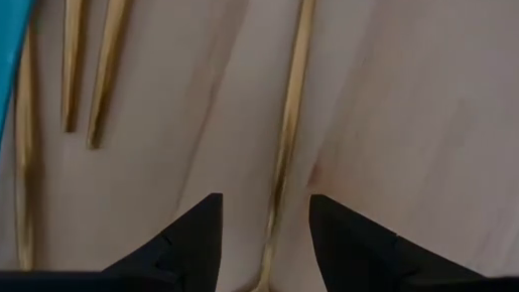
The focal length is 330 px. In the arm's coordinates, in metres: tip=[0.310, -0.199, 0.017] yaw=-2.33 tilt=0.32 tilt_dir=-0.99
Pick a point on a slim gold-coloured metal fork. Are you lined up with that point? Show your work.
Slim gold-coloured metal fork: at (284, 161)
Where the gripper would land: (262, 199)
Error right in the image ≈ 0.008 m
Error up in the image ≈ 0.015 m
Image right, in the arm's axes = (cos(yaw), sin(yaw)) = (cos(-2.33), sin(-2.33)) = (-0.688, -0.725)
Image up, in the arm's axes = (-sin(yaw), cos(yaw)) = (0.725, -0.688)
Move = error right × image right + error up × image up = 0.008 × (-0.688, -0.725) + 0.015 × (0.725, -0.688) = (0.005, -0.016) m
Goal = tip + move = (0.310, -0.199) + (0.005, -0.016) = (0.315, -0.215) m
Length of the move = √(0.005² + (-0.016)²) = 0.017 m
Lined up (within 0.02 m)? 0.017 < 0.02, so yes
